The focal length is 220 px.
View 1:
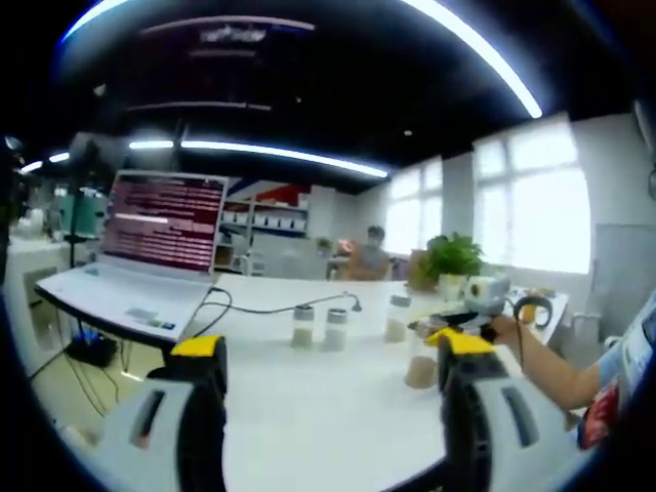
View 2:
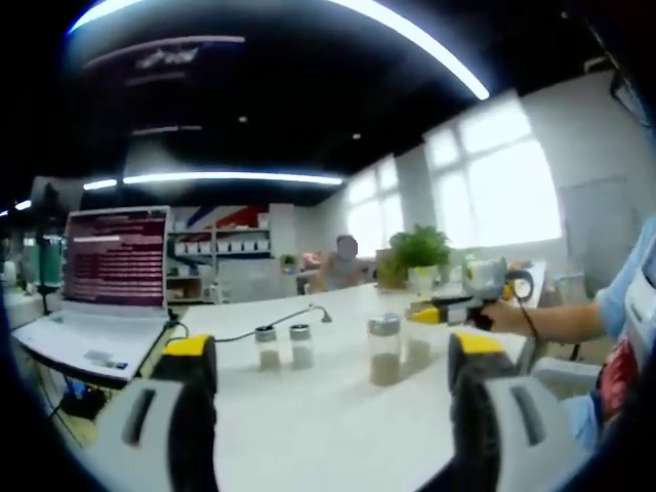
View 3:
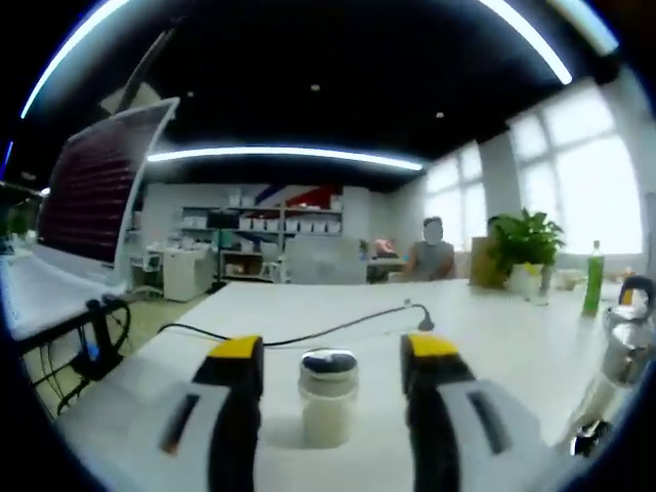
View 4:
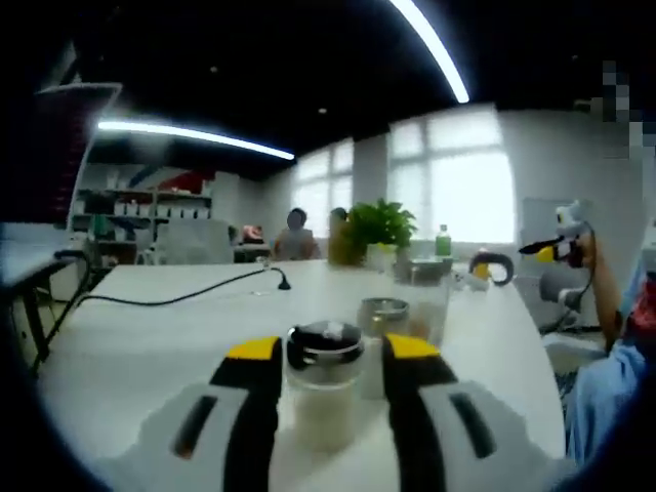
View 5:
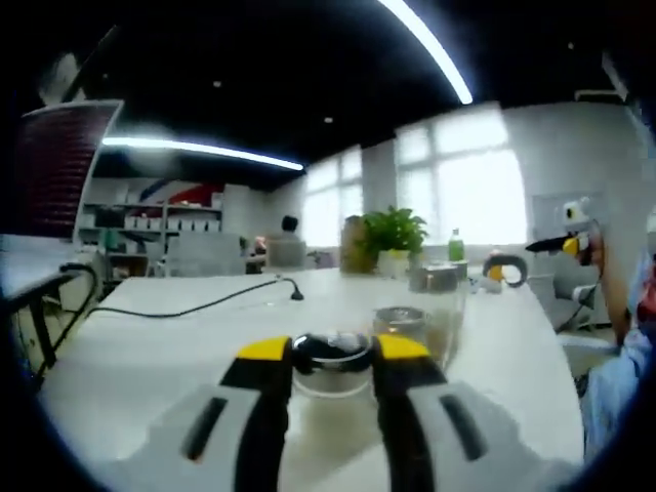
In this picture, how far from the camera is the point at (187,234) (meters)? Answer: about 1.22 m
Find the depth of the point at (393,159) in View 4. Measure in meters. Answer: about 2.84 m
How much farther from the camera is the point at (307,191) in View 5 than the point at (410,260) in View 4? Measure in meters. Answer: 4.37 m
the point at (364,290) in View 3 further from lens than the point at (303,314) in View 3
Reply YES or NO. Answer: YES
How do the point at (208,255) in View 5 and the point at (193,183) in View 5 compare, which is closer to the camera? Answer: the point at (208,255) in View 5
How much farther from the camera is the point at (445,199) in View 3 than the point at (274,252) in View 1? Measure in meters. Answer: 1.83 m
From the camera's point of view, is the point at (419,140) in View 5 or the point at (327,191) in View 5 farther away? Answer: the point at (327,191) in View 5
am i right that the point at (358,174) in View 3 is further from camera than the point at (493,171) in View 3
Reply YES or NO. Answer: YES
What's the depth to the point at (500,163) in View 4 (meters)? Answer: about 1.80 m
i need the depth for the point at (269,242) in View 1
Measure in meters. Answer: about 1.68 m
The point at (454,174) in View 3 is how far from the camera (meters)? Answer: about 3.21 m
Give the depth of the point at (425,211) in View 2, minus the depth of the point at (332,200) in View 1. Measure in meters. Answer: -2.89 m
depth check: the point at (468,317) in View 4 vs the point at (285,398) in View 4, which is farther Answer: the point at (468,317) in View 4
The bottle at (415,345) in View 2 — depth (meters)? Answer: about 0.35 m
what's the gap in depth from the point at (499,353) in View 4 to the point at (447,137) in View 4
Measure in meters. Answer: about 2.06 m
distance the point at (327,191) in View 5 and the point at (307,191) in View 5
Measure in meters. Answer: about 0.70 m
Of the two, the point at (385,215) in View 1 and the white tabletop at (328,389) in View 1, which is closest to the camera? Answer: the white tabletop at (328,389) in View 1
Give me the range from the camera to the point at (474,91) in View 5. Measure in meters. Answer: about 1.81 m
